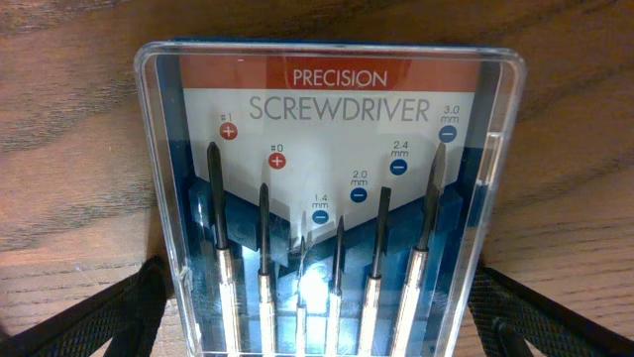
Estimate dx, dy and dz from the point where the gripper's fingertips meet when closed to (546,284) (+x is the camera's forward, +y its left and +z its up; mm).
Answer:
(1, -70, 3)

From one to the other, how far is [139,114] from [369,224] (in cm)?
6.3

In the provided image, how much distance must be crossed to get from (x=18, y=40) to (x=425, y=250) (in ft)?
0.349

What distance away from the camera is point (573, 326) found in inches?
2.46

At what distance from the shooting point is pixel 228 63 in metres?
0.066

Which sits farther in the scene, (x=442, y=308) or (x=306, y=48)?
(x=442, y=308)

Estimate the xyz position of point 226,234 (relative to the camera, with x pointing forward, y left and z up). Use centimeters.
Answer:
(8.0, 2.2, -1.4)

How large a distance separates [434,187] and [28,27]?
9.8 centimetres

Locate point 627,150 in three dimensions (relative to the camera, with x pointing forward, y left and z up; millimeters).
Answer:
(79, -78, 7)

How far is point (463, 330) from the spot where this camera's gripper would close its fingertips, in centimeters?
5.2

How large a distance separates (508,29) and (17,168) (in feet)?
0.404

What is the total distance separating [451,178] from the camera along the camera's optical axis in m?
0.078

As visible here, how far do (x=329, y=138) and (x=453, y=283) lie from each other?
0.050m

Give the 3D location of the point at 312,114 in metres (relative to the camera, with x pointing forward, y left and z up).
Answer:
(0.072, 0.000, 0.014)

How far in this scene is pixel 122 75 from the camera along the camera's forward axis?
0.240 feet

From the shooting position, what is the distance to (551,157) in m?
0.080

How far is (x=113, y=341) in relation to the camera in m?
0.083

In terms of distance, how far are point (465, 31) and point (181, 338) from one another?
12.0cm

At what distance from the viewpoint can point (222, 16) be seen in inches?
2.69

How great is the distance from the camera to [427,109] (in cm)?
7.2

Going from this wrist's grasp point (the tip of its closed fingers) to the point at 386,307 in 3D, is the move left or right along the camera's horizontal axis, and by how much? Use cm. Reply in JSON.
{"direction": "right", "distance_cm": 2.1}

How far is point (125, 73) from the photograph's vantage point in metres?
0.073

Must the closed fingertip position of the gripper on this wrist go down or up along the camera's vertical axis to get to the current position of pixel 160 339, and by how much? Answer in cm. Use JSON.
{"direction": "down", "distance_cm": 1.9}
